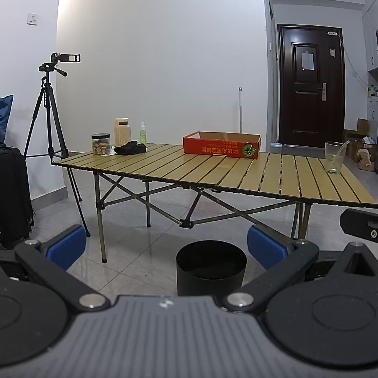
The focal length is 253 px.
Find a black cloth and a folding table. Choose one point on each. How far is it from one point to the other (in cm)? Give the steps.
Black cloth: pixel (131, 149), depth ≈ 114.1 cm
Folding table: pixel (224, 175), depth ≈ 80.8 cm
Gap in the image plane ≈ 36.5 cm
Depth gap = 114.1 − 80.8 = 33.3 cm
Distance = √(gap in the image plane² + depth gap²) = √(36.5² + 33.3²) = 49.4 cm
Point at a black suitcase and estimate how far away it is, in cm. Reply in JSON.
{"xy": [3, 195], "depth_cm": 102.4}
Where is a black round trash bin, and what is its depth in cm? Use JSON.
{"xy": [211, 267], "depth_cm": 84.7}
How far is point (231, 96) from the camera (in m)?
2.216
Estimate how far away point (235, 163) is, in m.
0.951
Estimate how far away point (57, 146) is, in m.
1.780
